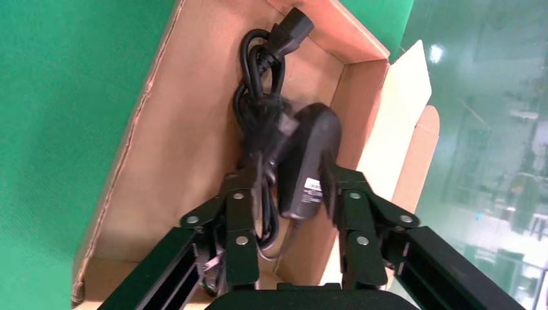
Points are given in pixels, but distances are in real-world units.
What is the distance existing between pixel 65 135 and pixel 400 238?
18.1 cm

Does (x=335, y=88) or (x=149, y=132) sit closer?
(x=149, y=132)

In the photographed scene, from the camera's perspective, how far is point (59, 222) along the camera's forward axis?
6.50 inches

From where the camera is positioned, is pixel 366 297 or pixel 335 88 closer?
pixel 366 297

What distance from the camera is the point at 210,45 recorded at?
19.8 centimetres

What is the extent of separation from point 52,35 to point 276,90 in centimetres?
14.5

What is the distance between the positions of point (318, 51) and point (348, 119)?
70 mm

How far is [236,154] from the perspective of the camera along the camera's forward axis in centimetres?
22.4

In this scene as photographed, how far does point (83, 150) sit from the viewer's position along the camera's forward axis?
0.166 meters

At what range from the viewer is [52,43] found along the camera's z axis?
0.150 metres

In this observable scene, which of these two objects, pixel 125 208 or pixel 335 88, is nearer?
pixel 125 208

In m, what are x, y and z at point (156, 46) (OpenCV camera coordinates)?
(-0.076, -0.072, 0.180)

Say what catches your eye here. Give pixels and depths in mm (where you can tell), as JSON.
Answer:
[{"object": "coiled power cord", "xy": [259, 71]}, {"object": "black mouse", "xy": [308, 155], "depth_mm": 212}, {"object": "brown box", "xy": [161, 161], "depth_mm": 191}]

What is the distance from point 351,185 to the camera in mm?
124

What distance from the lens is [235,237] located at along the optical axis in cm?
9.3

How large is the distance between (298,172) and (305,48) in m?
0.117

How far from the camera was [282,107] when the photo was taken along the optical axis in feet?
0.673

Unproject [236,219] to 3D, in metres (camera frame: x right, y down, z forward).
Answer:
(-0.014, 0.022, 0.103)
